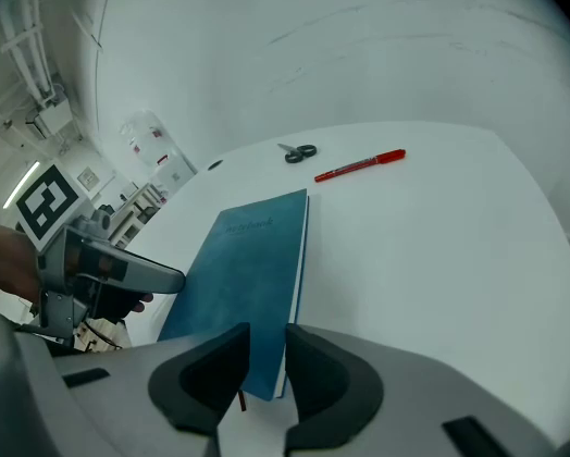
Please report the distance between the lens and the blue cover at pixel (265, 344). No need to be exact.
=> 11 centimetres.
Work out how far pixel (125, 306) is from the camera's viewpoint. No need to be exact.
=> 12 centimetres.
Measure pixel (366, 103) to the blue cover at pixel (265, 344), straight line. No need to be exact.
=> 68 centimetres.
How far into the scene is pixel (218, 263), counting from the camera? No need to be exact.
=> 17 centimetres.
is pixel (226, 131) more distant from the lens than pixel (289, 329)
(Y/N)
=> Y.
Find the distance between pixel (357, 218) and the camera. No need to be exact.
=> 17 centimetres.
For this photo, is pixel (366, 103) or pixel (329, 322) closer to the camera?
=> Pixel (329, 322).
